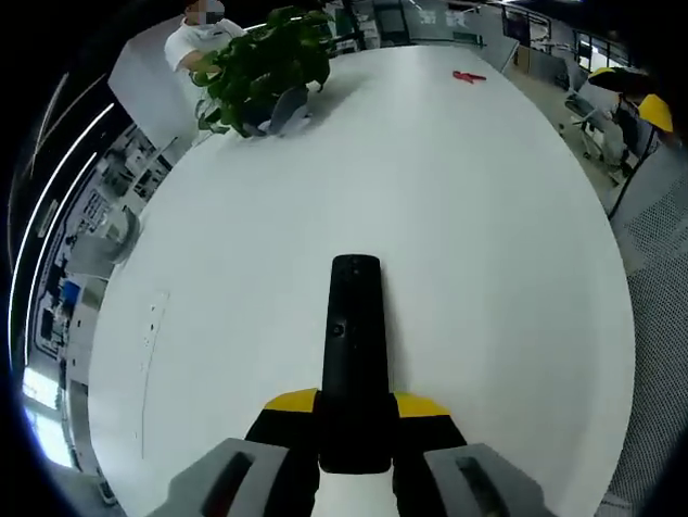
> Estimate depth: the white counter at x=476, y=226. In millimetres, please.
178
> Tell me the distance from the viewpoint to the black remote control at x=354, y=351. In millimetres, please.
113
> What distance is the surface at x=533, y=408 from the camera at? In millimetres, please.
91
> The black remote control at x=354, y=351 from the white counter at x=476, y=226, distance? In millimetres, please.
151
> Distance of the surface at x=307, y=102 from the lens? In millimetres, please.
474
> Ranking the surface at x=283, y=286 and the surface at x=537, y=347 by distance from the camera, which comes out farther?
surface at x=283, y=286
> What's the distance from my viewpoint to the surface at x=285, y=96? In millimetres, please.
314
> depth of the surface at x=203, y=396
In millimetres, please.
170
